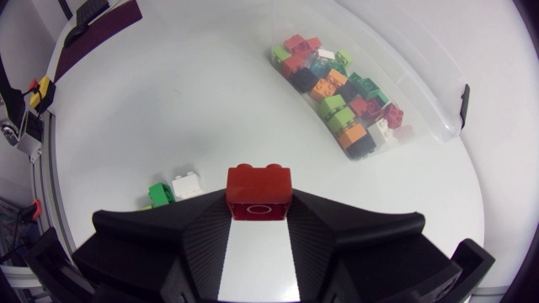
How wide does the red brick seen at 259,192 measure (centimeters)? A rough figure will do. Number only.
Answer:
3
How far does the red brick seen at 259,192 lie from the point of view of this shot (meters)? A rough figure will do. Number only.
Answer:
0.09
